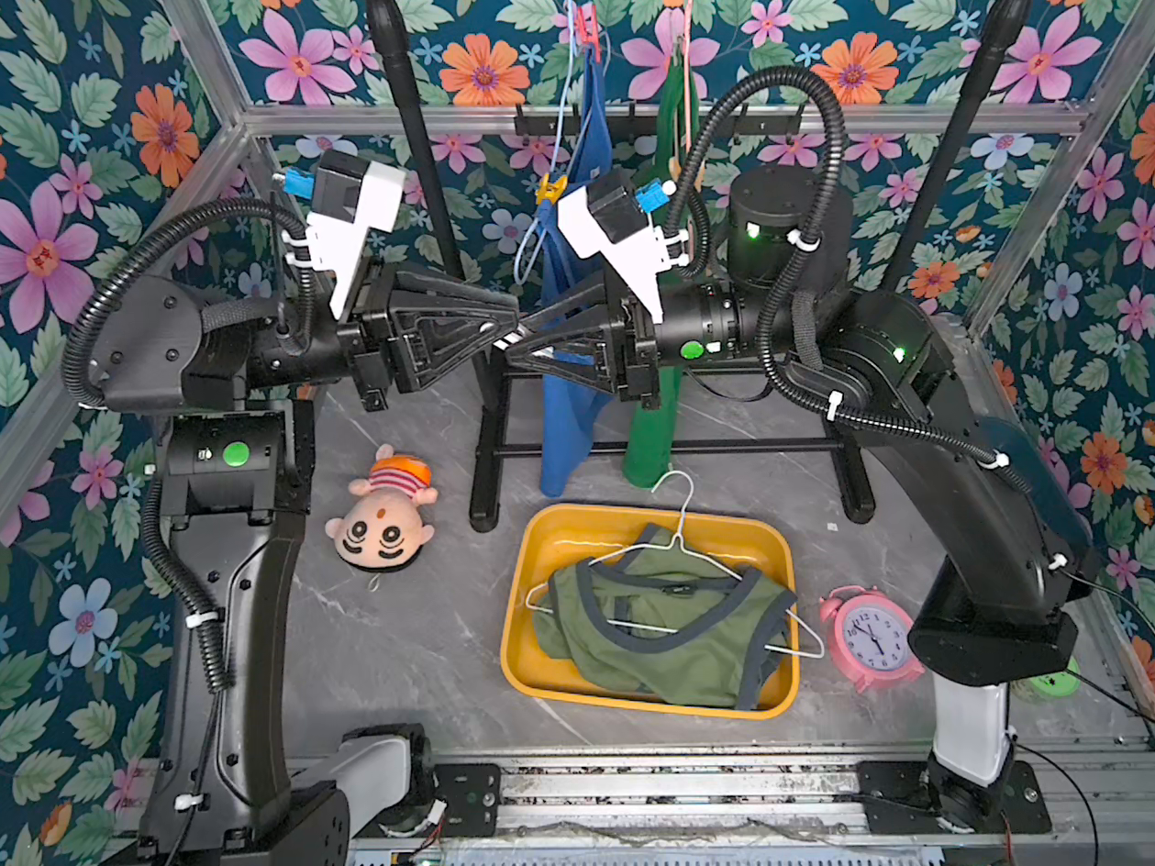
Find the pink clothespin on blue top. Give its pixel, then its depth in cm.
(587, 16), 85.7 cm
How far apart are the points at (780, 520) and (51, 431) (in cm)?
85.5
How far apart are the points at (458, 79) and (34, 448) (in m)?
0.643
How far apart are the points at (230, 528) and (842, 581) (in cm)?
76.5
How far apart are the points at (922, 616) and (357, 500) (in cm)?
70.8
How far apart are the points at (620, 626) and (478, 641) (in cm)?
19.3
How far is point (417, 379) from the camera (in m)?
0.434
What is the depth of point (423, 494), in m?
0.945
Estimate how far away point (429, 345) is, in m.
0.469
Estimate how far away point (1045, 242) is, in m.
1.083
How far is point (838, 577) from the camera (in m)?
0.925
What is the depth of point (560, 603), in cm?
84.6
